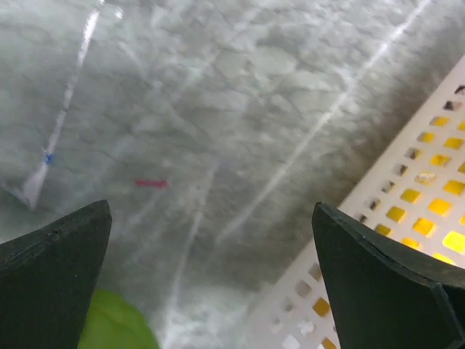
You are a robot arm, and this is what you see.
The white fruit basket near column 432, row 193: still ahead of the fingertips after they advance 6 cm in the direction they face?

no

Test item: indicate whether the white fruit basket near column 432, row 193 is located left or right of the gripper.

right

